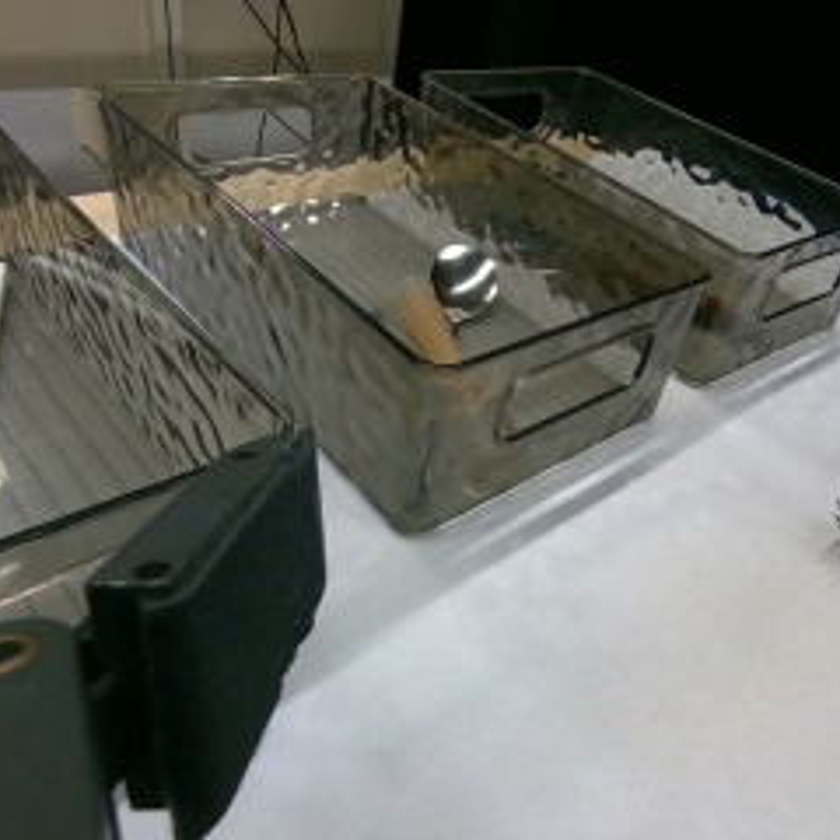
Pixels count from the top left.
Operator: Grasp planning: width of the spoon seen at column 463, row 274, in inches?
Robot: 1.2in.
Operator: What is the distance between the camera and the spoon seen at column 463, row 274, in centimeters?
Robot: 37.7cm.
